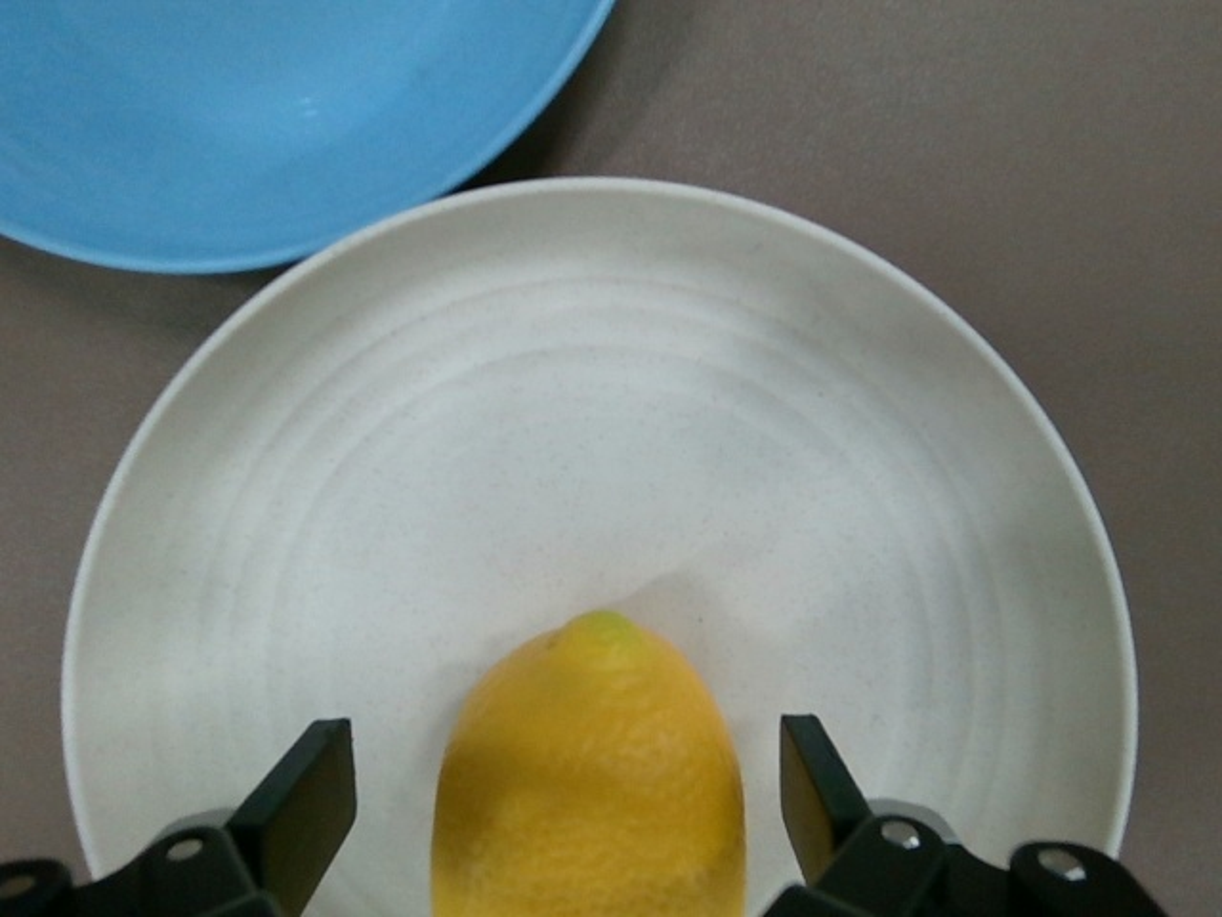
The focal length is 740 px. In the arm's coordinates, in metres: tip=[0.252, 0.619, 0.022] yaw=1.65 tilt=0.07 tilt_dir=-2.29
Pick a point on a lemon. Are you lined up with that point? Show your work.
Lemon: at (592, 784)
Where the gripper would land: (567, 730)
Gap right in the image ≈ 0.009 m
Gap up in the image ≈ 0.007 m (measured in the arm's xy plane; from this camera angle, the point appears below the landing spot)
Image right, in the arm's axes = (cos(yaw), sin(yaw)) = (cos(1.65), sin(1.65)) = (-0.079, 0.997)
Image up, in the arm's axes = (-sin(yaw), cos(yaw)) = (-0.997, -0.079)
Move = gap right × image right + gap up × image up = 0.009 × (-0.079, 0.997) + 0.007 × (-0.997, -0.079) = (-0.008, 0.008) m
Goal = tip + move = (0.252, 0.619) + (-0.008, 0.008) = (0.244, 0.627) m
Length of the move = √((-0.008)² + 0.008²) = 0.011 m
Lined up (within 0.02 m)? 0.011 < 0.02, so yes
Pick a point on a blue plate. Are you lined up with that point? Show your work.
Blue plate: at (188, 134)
Where the gripper would land: (567, 730)
Gap right in the image ≈ -0.087 m
Gap up in the image ≈ 0.136 m
Image right, in the arm's axes = (cos(yaw), sin(yaw)) = (cos(1.65), sin(1.65)) = (-0.079, 0.997)
Image up, in the arm's axes = (-sin(yaw), cos(yaw)) = (-0.997, -0.079)
Move = gap right × image right + gap up × image up = -0.087 × (-0.079, 0.997) + 0.136 × (-0.997, -0.079) = (-0.129, -0.097) m
Goal = tip + move = (0.252, 0.619) + (-0.129, -0.097) = (0.123, 0.522) m
Length of the move = √((-0.129)² + (-0.097)²) = 0.161 m
Lined up (within 0.02 m)? 0.161 ≥ 0.02, so no
